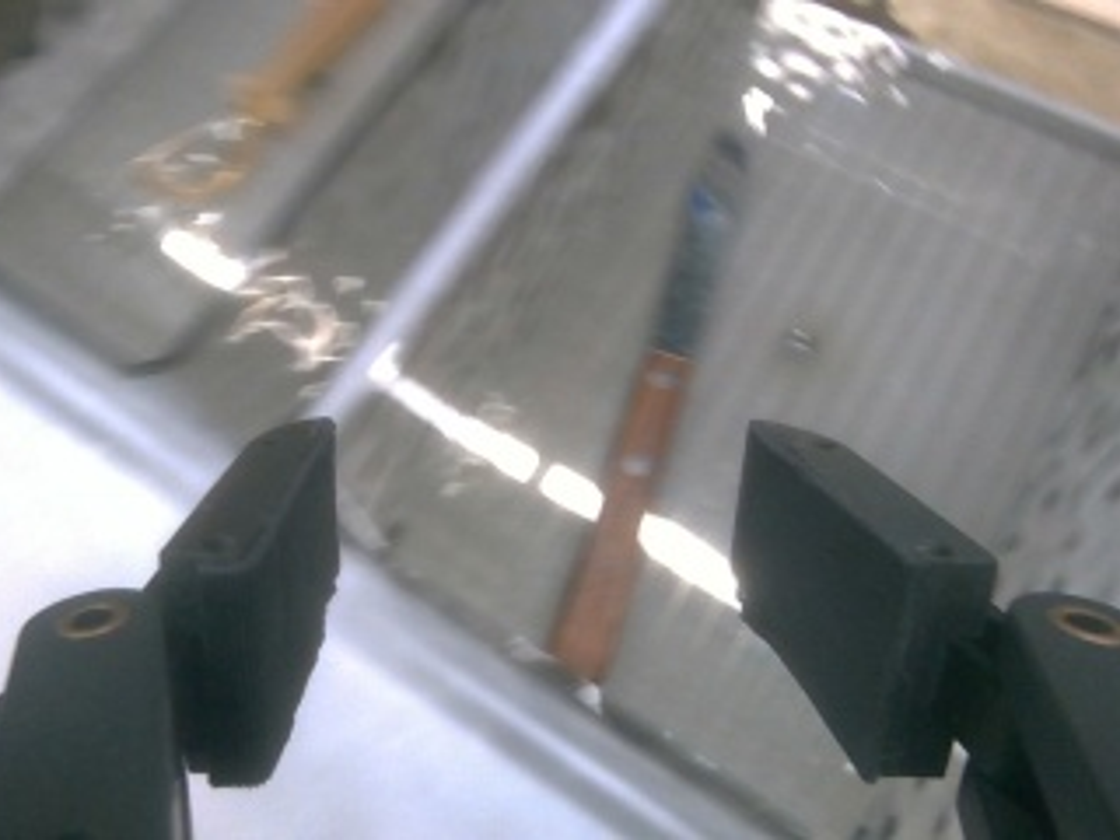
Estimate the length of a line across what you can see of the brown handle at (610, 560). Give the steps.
Physical span ≈ 10.0 cm
Endpoints: (574, 671), (678, 359)
Span in the image = √((678 - 574)² + (671 - 359)²) = 329 px
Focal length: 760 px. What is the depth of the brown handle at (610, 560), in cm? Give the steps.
Distance = focal length × physical span / span in the image = 760 × 10.0 / 329 = 23.1 cm
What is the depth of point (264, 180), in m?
0.269
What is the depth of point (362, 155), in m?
0.270
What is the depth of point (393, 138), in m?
0.271
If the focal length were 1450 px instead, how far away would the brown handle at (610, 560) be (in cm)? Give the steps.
Distance = focal length × physical span / span in the image = 1450 × 10.0 / 329 = 44.1 cm
